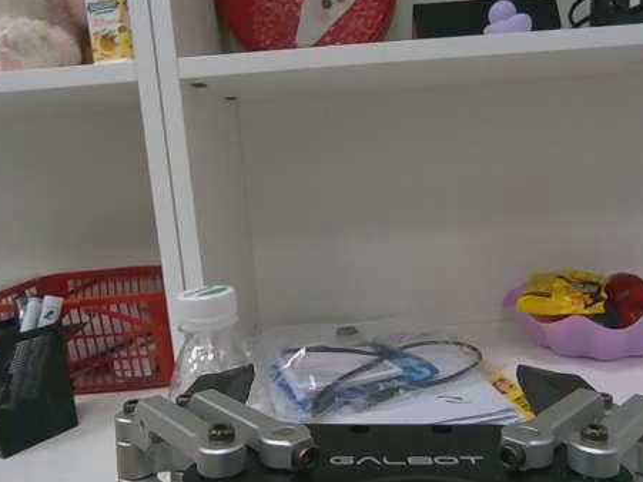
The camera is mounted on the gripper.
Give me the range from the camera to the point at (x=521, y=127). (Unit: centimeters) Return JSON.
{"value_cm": 72.6}
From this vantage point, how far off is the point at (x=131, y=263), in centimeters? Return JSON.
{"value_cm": 79.5}
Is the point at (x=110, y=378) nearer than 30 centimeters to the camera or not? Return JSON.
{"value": false}
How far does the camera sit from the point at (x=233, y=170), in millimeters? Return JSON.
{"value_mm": 700}
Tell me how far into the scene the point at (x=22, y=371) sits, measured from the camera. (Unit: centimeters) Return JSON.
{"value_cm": 52.8}
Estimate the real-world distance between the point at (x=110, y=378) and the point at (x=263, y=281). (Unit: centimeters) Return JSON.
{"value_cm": 23.3}
